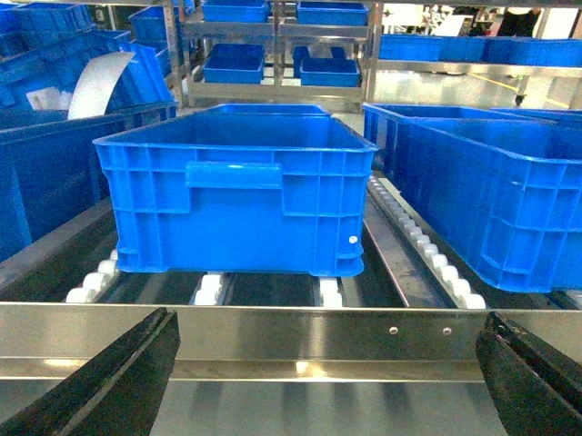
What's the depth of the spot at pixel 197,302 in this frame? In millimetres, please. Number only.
421
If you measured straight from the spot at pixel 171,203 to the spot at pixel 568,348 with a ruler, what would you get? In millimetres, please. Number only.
465
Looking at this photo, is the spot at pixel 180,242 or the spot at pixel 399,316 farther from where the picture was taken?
spot at pixel 180,242
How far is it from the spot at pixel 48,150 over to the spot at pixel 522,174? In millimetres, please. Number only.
626
